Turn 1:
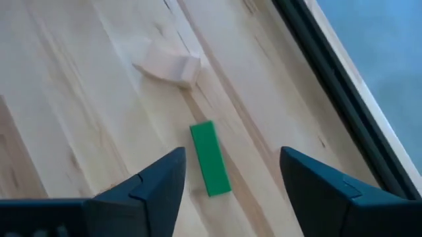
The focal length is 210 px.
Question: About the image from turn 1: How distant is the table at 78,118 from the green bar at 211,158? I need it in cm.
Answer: 15.5 cm.

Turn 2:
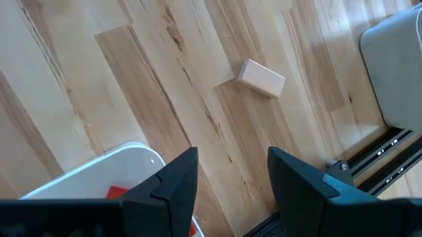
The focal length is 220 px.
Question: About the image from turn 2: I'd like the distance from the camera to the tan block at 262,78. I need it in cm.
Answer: 28.0 cm.

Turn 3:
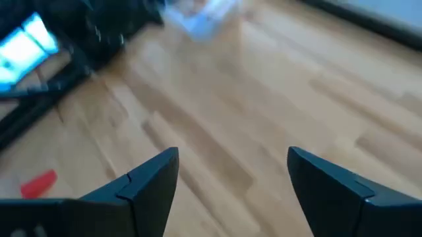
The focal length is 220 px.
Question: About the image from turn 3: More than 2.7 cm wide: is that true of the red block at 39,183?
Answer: Yep.

